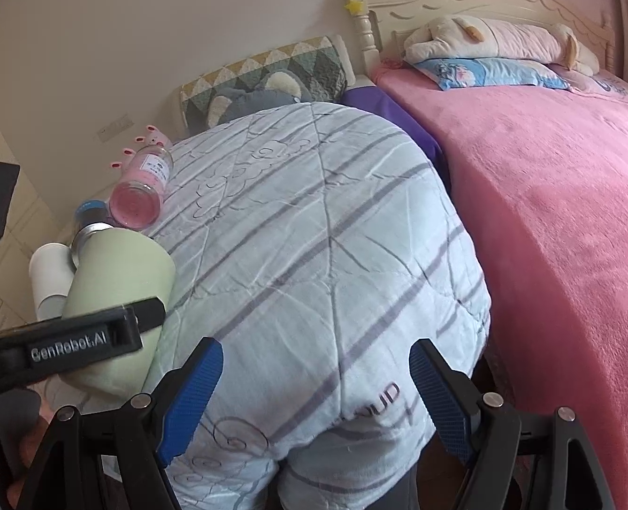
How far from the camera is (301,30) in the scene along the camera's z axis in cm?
96.6

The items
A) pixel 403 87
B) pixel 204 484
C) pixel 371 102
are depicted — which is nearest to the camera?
pixel 204 484

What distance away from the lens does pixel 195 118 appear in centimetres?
102.7

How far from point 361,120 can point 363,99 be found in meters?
0.570

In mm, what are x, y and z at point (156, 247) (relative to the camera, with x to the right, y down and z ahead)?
(-110, -6, 182)

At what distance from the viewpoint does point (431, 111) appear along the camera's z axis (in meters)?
0.674

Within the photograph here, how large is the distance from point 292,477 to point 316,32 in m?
1.393

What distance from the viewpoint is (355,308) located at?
0.528 feet

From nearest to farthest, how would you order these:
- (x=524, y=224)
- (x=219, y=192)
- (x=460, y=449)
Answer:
1. (x=460, y=449)
2. (x=219, y=192)
3. (x=524, y=224)

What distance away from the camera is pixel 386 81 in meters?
0.943

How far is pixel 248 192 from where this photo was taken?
0.924 feet

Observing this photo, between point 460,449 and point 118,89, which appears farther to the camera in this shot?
point 118,89

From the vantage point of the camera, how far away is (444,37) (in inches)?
30.45

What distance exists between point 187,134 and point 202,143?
750 millimetres

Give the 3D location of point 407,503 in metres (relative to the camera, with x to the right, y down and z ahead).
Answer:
(0.098, 0.257, 0.206)

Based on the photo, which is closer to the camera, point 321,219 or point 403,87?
point 321,219

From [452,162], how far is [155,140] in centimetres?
97.6

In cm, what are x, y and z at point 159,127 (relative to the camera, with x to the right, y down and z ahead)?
(-78.6, -66.2, 123.0)

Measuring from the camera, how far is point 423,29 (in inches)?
33.73

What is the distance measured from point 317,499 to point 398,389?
138 mm

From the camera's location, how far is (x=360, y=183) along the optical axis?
0.237m

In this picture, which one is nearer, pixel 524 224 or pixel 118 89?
pixel 524 224
